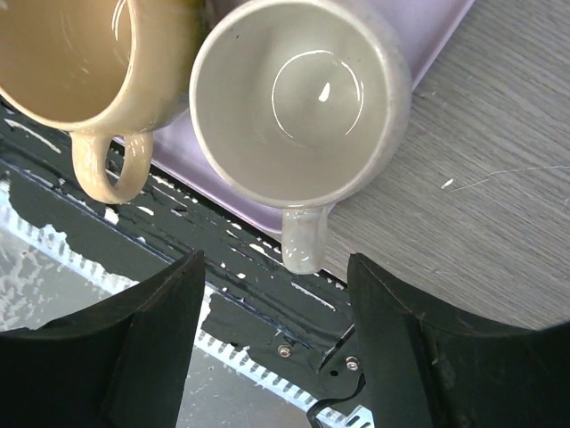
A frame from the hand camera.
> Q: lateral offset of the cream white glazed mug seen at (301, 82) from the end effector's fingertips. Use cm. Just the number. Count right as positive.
1.5
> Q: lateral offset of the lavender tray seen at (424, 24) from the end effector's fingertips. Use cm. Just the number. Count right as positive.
7.8
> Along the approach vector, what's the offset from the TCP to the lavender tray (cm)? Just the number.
11.2
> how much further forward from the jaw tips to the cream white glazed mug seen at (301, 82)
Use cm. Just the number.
11.2
